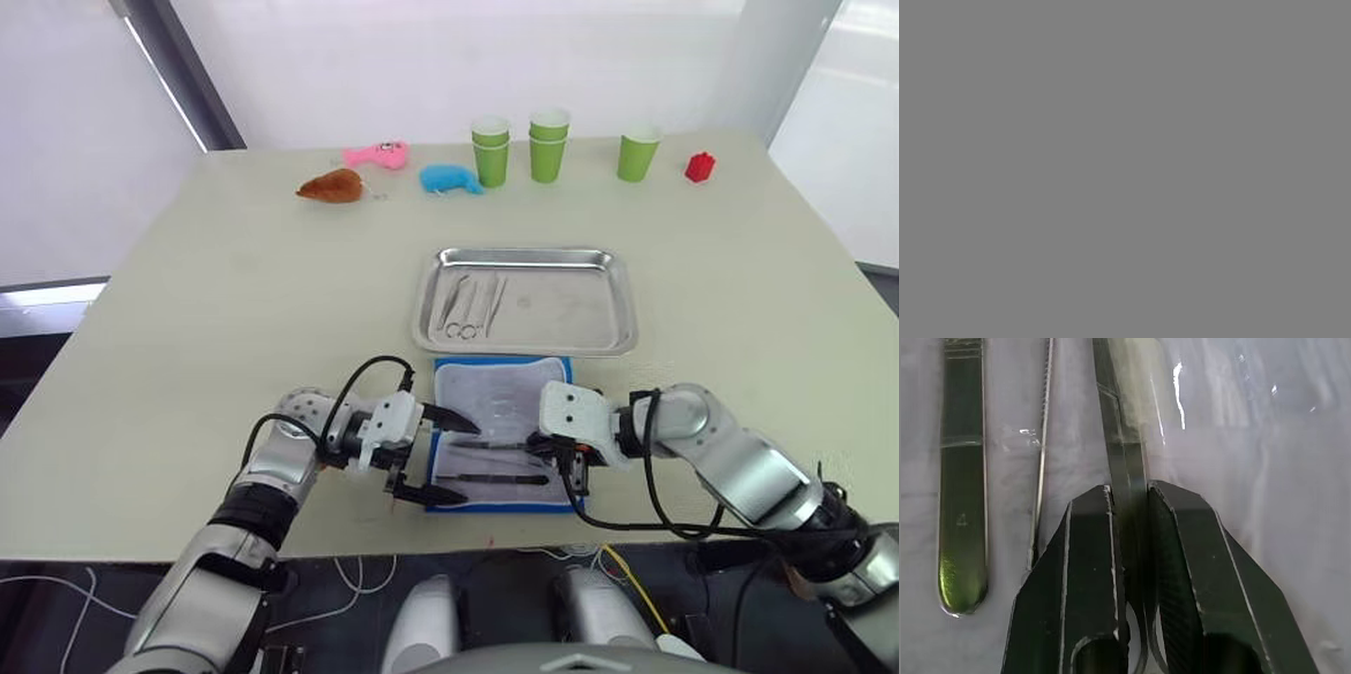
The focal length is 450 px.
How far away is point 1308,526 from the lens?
117 millimetres

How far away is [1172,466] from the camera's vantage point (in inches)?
4.51

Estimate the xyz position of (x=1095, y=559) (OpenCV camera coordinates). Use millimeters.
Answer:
(-5, 8, 70)

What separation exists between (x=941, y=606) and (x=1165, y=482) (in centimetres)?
5.7

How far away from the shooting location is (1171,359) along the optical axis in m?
0.121

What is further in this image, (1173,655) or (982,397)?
(982,397)

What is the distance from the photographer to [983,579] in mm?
102

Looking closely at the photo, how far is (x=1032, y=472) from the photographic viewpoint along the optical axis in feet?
0.356

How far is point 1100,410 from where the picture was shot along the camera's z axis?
0.375 feet

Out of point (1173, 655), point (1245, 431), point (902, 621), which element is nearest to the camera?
point (1173, 655)

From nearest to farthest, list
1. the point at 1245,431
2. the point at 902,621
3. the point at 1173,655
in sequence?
the point at 1173,655 < the point at 902,621 < the point at 1245,431

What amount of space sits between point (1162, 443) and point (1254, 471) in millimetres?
25

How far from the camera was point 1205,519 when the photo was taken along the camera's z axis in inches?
3.09

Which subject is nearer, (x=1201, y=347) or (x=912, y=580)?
(x=912, y=580)

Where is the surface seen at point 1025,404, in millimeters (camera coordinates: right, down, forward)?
(-25, -26, 112)

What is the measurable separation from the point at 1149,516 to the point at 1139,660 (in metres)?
0.031

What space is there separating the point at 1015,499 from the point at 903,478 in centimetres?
2.8

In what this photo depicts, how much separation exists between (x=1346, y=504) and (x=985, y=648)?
94 millimetres

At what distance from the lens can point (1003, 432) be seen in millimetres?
109

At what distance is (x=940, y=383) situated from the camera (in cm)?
10.9

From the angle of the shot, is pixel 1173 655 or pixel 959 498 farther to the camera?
pixel 959 498

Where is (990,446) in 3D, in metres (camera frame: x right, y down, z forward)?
(-0.033, -0.015, 0.108)

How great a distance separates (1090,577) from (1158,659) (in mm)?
39
